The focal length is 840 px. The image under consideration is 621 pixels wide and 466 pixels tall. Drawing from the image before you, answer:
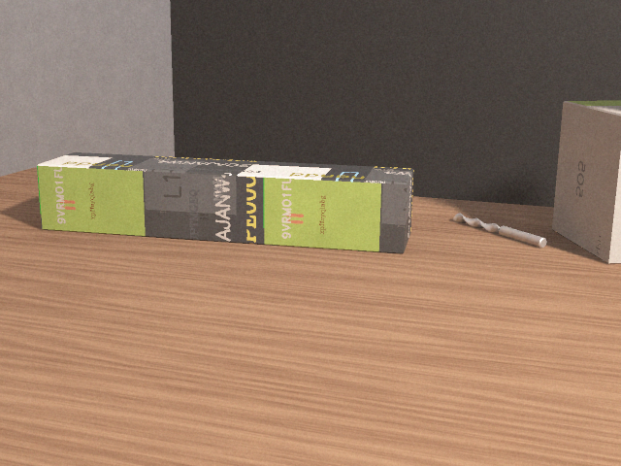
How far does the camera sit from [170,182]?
1.448 feet

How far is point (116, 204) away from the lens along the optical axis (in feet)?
1.479

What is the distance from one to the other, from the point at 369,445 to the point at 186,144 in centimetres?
69.3

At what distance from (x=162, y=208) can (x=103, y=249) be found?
3.9cm

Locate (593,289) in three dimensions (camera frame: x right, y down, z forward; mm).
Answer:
(127, 25, 375)

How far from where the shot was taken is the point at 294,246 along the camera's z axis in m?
0.437

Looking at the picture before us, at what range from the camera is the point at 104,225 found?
1.495ft

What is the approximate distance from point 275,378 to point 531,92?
56.9cm

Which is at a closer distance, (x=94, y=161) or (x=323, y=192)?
(x=323, y=192)

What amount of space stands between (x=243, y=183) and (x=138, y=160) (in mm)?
73

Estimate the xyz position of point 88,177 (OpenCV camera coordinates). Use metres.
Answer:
(-0.119, -0.030, 0.450)

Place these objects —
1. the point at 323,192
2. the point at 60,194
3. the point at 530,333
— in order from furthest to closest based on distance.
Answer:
the point at 60,194 > the point at 323,192 > the point at 530,333

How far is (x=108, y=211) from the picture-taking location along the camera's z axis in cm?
45.3

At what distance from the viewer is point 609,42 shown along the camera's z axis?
0.744m

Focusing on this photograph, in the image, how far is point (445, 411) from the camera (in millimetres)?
258

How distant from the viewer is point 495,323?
33.2 cm

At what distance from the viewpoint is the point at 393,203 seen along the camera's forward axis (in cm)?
42.0

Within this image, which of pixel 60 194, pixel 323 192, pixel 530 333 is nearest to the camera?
pixel 530 333

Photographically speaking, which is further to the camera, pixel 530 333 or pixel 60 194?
pixel 60 194

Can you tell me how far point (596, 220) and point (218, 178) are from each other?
0.195m

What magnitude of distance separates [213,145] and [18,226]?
1.406 ft

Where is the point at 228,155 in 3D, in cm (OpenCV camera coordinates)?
(-8.7, -8.2, 88.4)

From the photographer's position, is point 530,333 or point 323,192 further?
point 323,192
